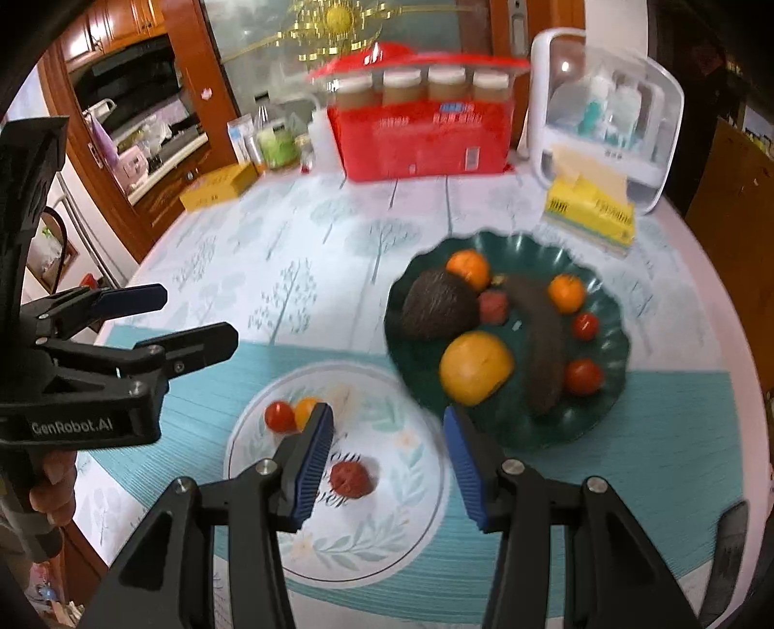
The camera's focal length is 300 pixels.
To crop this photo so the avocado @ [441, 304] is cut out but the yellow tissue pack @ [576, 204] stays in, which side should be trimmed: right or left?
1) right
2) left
2
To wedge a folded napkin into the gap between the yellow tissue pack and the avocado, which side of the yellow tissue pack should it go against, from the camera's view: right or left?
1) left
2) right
1
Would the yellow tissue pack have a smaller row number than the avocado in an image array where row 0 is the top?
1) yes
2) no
1
